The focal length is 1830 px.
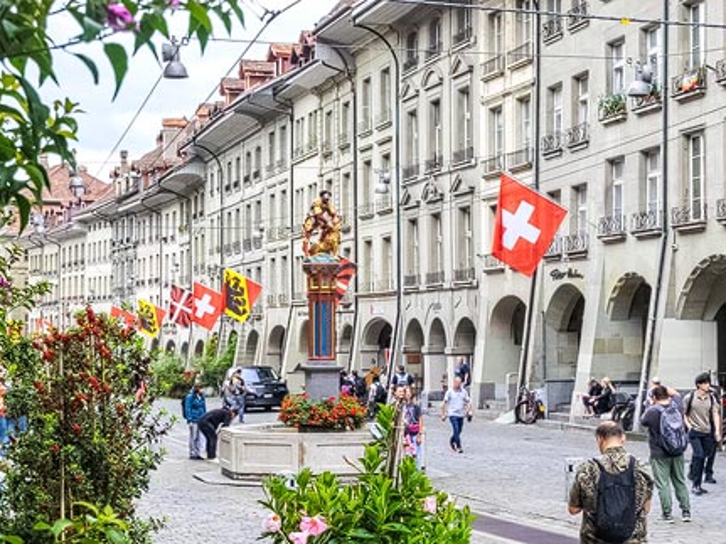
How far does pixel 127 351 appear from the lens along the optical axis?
14.0 m

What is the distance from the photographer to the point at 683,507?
19176 mm

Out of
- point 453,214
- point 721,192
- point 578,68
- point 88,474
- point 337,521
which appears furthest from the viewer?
point 453,214

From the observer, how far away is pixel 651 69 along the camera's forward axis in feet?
125

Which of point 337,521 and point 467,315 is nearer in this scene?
point 337,521

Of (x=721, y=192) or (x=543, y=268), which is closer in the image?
(x=721, y=192)

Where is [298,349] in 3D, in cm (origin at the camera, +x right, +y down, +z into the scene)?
(-246, 298, 7041)

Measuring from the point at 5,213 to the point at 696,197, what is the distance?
114ft

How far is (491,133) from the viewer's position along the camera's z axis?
5011 cm

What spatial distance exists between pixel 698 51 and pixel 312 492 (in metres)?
29.4

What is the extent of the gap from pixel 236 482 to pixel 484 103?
84.6 feet

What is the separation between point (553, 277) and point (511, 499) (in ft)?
75.4

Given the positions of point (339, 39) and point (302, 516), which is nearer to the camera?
point (302, 516)

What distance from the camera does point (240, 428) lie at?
1095 inches

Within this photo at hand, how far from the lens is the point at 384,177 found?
56.9m

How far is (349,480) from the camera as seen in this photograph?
80.9ft

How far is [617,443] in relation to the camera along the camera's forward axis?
11948mm

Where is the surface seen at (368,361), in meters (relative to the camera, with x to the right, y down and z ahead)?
(0.17, 3.03, 62.16)

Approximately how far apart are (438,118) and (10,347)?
133ft

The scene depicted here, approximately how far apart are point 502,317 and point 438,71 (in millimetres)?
8247

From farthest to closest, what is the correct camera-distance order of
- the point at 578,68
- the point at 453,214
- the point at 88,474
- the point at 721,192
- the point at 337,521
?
the point at 453,214 > the point at 578,68 > the point at 721,192 > the point at 88,474 > the point at 337,521

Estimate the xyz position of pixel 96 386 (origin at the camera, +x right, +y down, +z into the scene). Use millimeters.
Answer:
(-1935, 833, 13347)

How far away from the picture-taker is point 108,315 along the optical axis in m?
14.3
